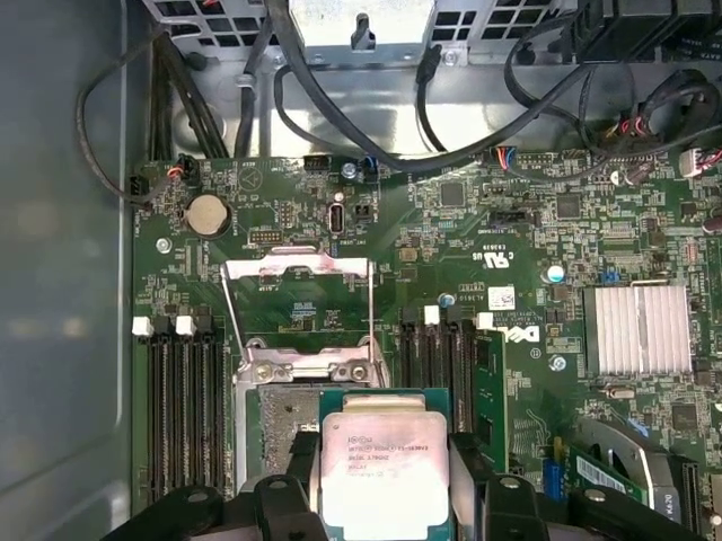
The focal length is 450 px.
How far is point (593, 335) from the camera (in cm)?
21.2
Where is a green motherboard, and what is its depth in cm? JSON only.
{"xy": [482, 253], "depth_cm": 22.3}
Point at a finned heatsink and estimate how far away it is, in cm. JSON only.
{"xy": [637, 326], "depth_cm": 20.8}
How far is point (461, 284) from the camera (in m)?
0.222
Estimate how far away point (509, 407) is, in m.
0.218
